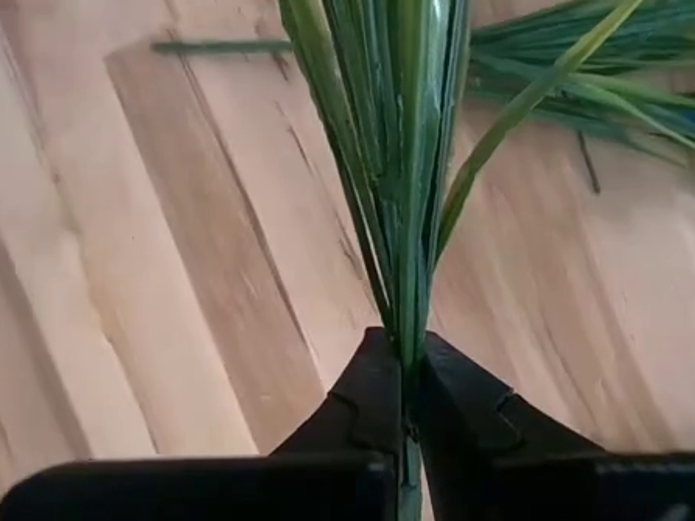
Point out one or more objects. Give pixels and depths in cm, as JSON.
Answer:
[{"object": "stems", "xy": [395, 184], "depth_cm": 9.5}]

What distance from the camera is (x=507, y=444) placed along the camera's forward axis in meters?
0.059

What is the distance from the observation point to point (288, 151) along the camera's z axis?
23.5 cm

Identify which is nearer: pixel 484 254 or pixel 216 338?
pixel 484 254

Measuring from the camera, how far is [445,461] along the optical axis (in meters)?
0.075

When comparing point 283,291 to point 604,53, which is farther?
point 283,291

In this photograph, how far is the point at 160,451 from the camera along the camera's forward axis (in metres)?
0.261

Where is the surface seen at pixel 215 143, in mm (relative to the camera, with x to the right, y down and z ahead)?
(-62, -55, 240)

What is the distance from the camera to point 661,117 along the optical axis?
19.5cm

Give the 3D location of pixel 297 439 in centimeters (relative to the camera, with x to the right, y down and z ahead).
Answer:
(-0.6, 2.2, 6.3)

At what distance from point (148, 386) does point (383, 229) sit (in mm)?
206

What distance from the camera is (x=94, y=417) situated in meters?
0.266

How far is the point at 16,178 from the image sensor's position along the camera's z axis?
0.259m

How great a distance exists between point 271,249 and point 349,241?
3.8cm

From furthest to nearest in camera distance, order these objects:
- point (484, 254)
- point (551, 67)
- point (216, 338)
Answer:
point (216, 338)
point (484, 254)
point (551, 67)

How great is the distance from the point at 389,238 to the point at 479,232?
13.7 cm

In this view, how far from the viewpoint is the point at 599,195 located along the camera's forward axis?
21.4 cm

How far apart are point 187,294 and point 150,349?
0.116 feet
